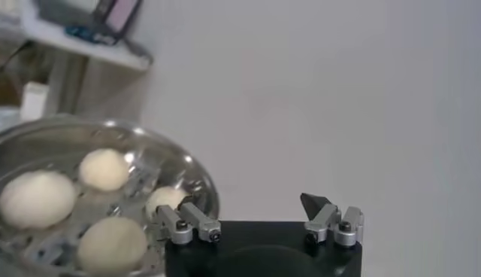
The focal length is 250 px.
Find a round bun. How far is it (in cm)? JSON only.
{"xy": [39, 196], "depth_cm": 29.7}
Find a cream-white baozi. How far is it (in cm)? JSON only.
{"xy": [113, 246], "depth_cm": 28.7}
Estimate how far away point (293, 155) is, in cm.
47.5
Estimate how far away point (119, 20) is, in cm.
99.3
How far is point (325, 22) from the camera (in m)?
0.441
